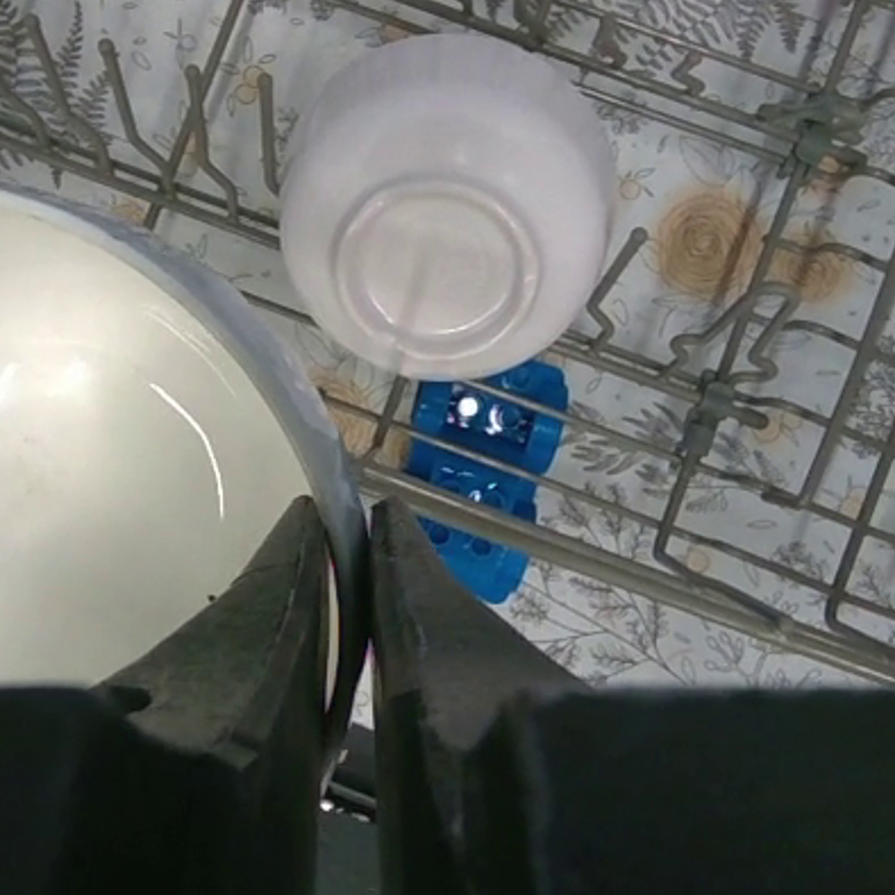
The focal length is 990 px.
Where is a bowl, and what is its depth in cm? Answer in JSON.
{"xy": [448, 171], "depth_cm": 27.3}
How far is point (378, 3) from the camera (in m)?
0.403
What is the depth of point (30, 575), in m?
0.190
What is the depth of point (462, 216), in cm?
27.7
